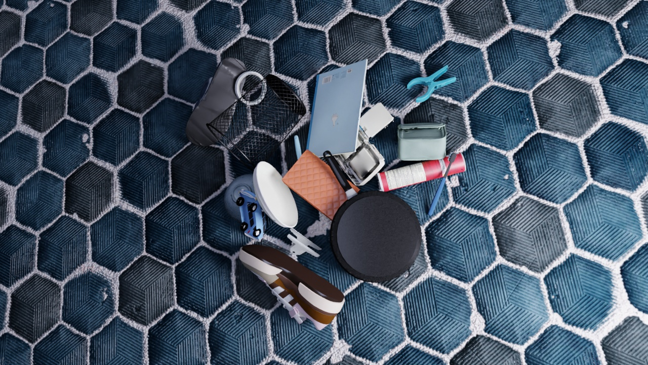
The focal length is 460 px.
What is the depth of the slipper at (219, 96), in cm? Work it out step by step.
Opposite edges: (235, 58), (196, 145)
Real span across the line of sight ≈ 26.9 cm
Span in pixels = √((235 − 196)² + (145 − 58)²) = 95 px
Depth = focal length × real span / span in pixels = 460 × 26.9 / 95 = 130.3 cm
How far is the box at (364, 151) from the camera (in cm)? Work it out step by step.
Opposite edges: (390, 113), (349, 177)
Real span across the line of sight ≈ 19.2 cm
Span in pixels = √((390 − 349)² + (177 − 113)²) = 76 px
Depth = focal length × real span / span in pixels = 460 × 19.2 / 76 = 116.2 cm
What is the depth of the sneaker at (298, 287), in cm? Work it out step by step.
Opposite edges: (240, 249), (334, 317)
Real span across the line of sight ≈ 28.8 cm
Span in pixels = √((334 − 240)² + (317 − 249)²) = 116 px
Depth = focal length × real span / span in pixels = 460 × 28.8 / 116 = 114.2 cm
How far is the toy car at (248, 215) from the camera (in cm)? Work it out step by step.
Opposite edges: (245, 189), (255, 239)
Real span across the line of sight ≈ 13.0 cm
Span in pixels = √((255 − 245)² + (239 − 189)²) = 51 px
Depth = focal length × real span / span in pixels = 460 × 13.0 / 51 = 117.3 cm
